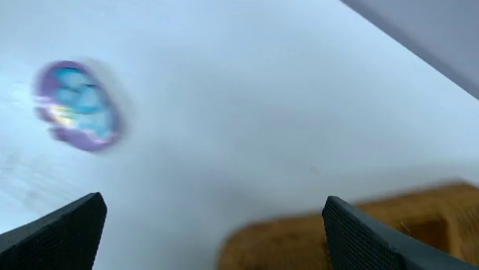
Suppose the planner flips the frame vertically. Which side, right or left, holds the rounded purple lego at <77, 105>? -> Left
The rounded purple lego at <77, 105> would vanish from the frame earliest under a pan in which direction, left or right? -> Right
